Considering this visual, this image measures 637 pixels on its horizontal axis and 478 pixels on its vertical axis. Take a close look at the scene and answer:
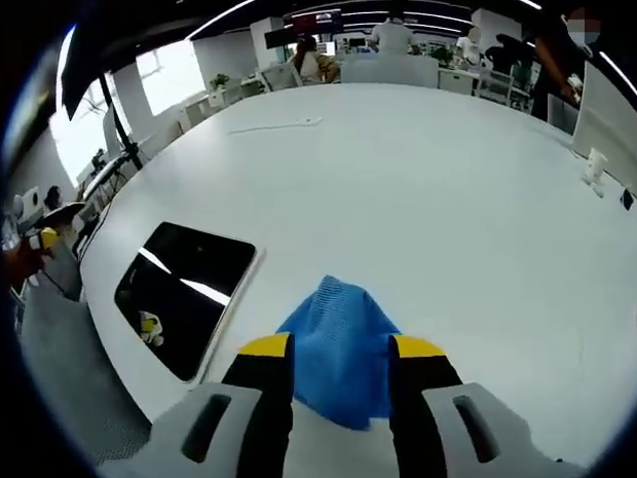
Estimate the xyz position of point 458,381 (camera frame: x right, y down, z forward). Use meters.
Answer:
(0.052, 0.055, 0.056)

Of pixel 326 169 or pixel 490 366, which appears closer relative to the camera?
pixel 490 366

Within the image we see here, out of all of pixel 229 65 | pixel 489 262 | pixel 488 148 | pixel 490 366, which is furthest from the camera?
pixel 229 65

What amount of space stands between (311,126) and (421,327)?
1.475ft

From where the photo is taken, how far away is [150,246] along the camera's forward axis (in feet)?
0.838

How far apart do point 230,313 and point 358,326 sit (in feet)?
0.365

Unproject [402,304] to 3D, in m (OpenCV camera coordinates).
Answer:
(0.064, 0.051, 0.153)

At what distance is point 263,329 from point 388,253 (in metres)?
0.126

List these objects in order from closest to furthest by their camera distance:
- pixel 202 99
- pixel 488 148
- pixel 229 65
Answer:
1. pixel 488 148
2. pixel 202 99
3. pixel 229 65

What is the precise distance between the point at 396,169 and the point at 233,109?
0.958 meters

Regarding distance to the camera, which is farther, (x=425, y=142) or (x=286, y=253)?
(x=425, y=142)

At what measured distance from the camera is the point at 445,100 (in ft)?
1.827

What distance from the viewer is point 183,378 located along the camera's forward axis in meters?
0.128

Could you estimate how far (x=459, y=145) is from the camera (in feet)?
1.022

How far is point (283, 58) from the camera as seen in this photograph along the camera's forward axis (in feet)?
9.702

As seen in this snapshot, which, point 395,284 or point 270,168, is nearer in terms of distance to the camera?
point 395,284

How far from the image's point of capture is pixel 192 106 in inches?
131.81

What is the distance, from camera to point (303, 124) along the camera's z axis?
460 mm

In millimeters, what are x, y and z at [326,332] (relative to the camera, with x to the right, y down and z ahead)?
(5, 60, 130)

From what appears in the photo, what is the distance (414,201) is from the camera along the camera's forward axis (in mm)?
227

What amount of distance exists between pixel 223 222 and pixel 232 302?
12.1 centimetres

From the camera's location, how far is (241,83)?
2956 millimetres

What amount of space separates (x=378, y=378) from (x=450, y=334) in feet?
0.210
